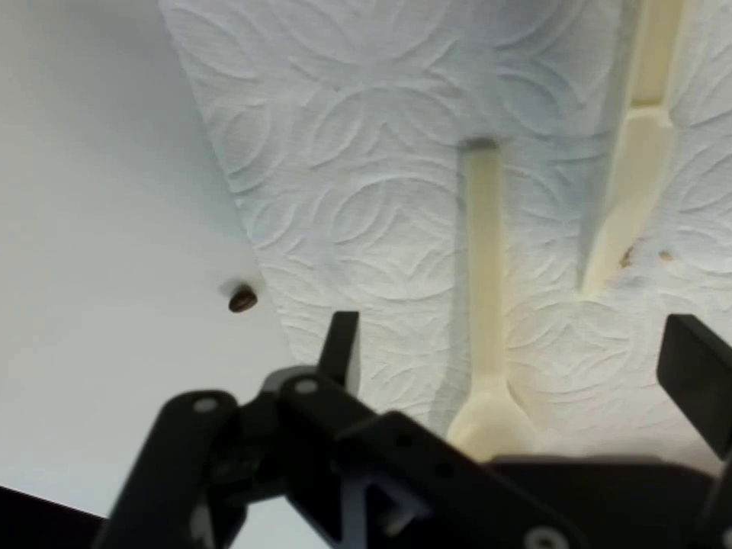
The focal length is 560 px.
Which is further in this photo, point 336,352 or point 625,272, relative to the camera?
point 625,272

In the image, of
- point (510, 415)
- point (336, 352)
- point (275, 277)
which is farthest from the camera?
point (510, 415)

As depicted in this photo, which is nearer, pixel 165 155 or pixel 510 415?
pixel 165 155

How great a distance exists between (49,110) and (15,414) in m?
0.148

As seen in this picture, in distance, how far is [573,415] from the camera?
21.8cm

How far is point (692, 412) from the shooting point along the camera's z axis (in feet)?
0.455

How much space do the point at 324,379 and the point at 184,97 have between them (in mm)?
84

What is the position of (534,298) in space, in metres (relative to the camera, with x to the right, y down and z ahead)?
(0.056, 0.008, 0.182)

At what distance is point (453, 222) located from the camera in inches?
6.53

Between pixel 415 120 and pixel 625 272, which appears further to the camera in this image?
pixel 625 272

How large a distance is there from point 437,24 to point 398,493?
105 mm

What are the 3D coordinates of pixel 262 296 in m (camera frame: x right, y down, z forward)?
(-0.035, 0.007, 0.191)

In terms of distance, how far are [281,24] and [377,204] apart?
0.054 meters

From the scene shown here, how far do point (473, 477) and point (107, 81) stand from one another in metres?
0.132

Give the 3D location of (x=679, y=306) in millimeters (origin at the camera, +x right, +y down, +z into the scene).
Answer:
(104, 10, 179)

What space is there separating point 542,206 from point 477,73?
0.044 meters

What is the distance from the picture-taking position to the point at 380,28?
134 mm

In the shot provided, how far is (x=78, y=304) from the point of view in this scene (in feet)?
0.654

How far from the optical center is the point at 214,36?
0.139 metres

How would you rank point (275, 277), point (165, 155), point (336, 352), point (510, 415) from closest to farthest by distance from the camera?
point (336, 352), point (165, 155), point (275, 277), point (510, 415)

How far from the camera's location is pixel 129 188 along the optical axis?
6.62 inches

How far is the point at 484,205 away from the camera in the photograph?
16.1cm

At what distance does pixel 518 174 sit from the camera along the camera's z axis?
0.506 ft
